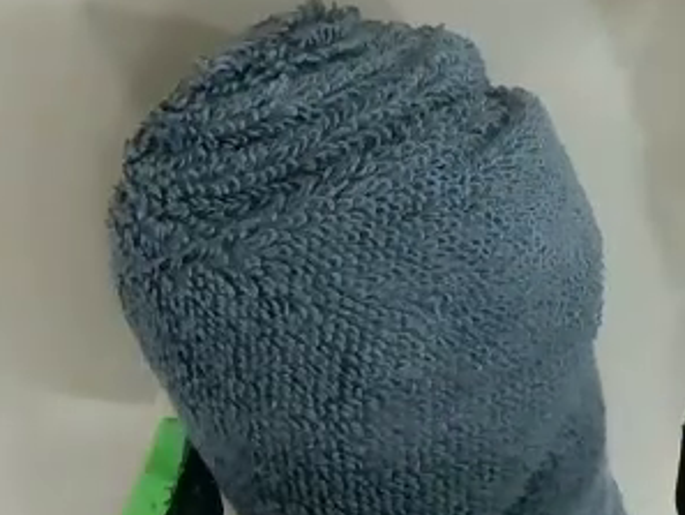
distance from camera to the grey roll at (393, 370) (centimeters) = 11
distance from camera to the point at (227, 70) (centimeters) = 12
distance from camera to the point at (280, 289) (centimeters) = 11
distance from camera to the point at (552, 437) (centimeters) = 12
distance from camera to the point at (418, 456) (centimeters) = 11
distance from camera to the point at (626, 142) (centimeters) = 20
